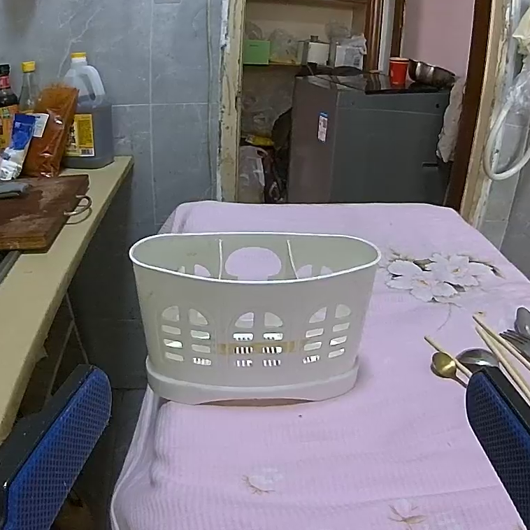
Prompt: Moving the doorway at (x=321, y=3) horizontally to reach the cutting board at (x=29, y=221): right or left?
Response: left

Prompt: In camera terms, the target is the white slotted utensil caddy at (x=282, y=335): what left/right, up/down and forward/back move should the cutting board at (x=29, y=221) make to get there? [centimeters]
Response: 36 centimeters right, 10 centimeters down, 22 centimeters back

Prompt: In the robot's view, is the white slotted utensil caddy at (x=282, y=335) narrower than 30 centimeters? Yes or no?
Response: yes

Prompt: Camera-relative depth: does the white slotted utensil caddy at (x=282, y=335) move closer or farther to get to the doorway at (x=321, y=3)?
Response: farther

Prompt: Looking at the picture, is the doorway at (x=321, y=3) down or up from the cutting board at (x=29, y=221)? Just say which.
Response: up

